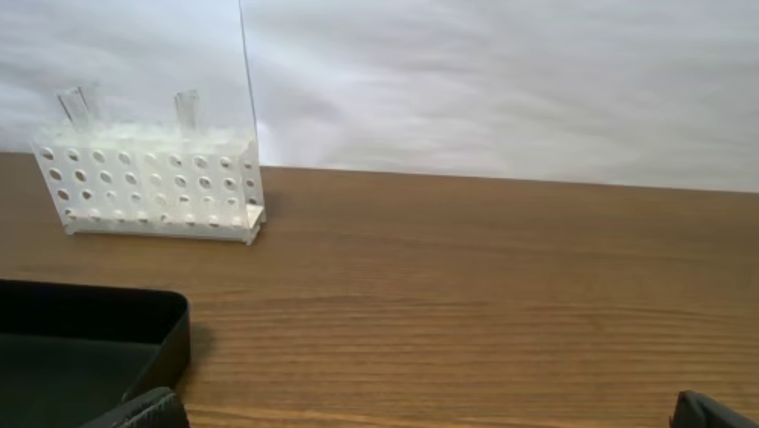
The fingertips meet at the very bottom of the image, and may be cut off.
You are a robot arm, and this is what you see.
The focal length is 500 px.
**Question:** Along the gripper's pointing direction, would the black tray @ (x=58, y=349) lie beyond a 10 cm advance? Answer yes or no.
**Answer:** yes

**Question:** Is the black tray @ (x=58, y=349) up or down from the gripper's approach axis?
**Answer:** down

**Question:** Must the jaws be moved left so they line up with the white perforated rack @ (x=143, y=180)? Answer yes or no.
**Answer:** yes

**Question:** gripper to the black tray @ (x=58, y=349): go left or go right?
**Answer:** left

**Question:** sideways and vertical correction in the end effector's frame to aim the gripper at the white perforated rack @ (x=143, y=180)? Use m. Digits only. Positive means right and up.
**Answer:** (-0.262, -0.068)

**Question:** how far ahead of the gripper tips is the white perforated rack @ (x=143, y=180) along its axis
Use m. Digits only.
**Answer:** 0.353

